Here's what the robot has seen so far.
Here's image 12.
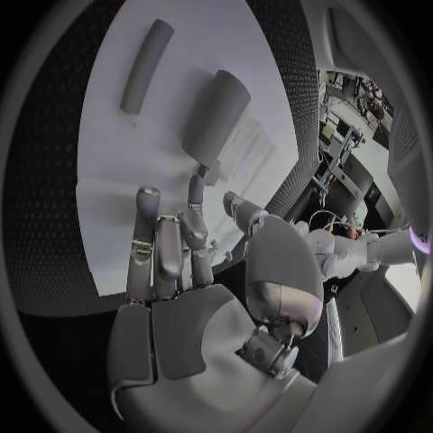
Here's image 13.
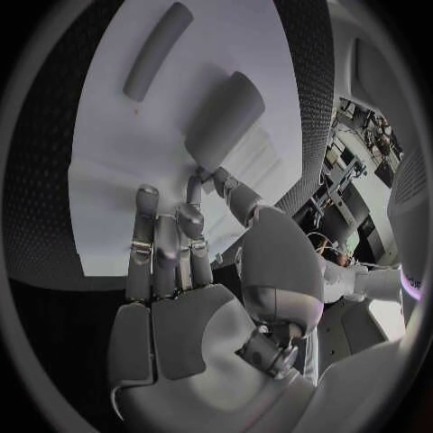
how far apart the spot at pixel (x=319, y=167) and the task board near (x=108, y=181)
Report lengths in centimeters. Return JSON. {"estimate_cm": 52.2}
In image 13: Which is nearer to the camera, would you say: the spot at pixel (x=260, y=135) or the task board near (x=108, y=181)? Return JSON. {"estimate": "task board near (x=108, y=181)"}
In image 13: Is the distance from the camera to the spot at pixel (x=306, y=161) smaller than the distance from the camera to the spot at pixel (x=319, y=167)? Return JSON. {"estimate": true}
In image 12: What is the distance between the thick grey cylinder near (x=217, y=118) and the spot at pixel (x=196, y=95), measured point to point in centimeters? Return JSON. {"estimate_cm": 3.1}
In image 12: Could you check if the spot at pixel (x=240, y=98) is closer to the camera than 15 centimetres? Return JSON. {"estimate": true}
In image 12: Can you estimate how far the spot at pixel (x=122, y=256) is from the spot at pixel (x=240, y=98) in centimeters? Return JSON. {"estimate_cm": 20.5}
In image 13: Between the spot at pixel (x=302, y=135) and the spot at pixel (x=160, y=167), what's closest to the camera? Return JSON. {"estimate": "spot at pixel (x=160, y=167)"}
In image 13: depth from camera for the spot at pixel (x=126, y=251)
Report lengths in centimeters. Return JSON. {"estimate_cm": 16.7}
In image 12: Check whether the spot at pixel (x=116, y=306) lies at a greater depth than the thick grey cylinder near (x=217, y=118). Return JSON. {"estimate": true}
